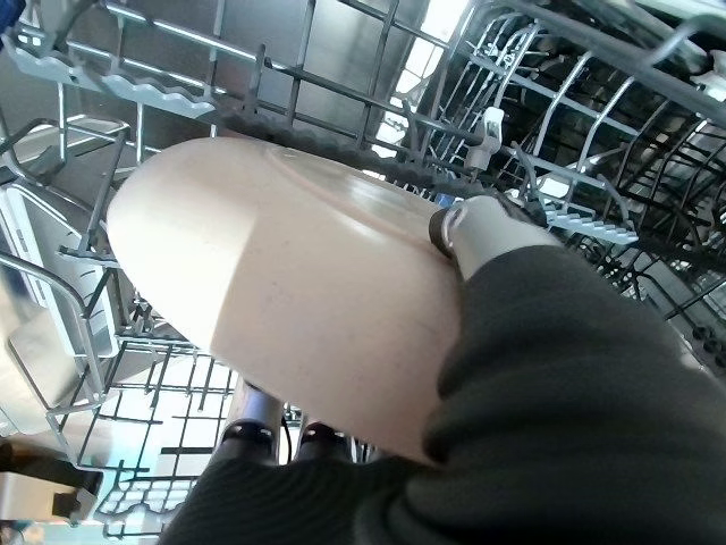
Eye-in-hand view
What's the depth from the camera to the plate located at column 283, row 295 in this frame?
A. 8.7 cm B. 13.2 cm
A.
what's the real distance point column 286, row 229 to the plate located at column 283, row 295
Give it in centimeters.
1.8 cm.
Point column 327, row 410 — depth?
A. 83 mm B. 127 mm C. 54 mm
A.
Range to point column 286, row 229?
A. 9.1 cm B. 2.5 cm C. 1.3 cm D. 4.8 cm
A.
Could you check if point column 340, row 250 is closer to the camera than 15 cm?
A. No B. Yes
B.
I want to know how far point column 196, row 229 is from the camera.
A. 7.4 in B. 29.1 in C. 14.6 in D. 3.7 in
D.
